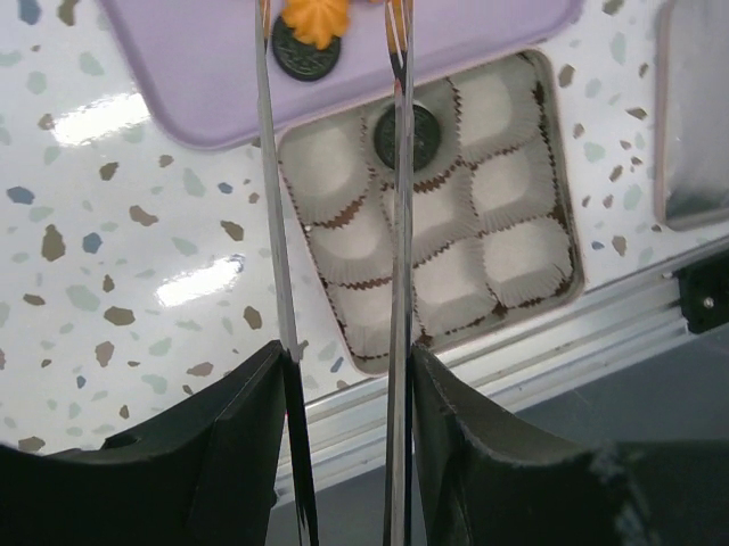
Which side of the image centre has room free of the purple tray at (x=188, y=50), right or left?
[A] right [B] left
A
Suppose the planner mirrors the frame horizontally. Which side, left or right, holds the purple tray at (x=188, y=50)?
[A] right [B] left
A
